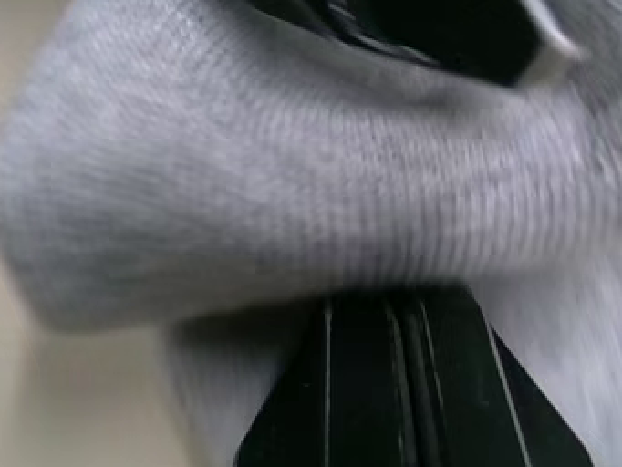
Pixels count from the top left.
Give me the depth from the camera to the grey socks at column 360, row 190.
2.9 inches.

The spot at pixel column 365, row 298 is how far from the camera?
2.9 inches.

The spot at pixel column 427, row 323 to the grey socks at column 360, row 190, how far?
0.6 inches.

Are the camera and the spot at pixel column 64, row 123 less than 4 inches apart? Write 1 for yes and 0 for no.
1

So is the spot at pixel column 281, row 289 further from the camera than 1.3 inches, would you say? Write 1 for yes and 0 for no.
1

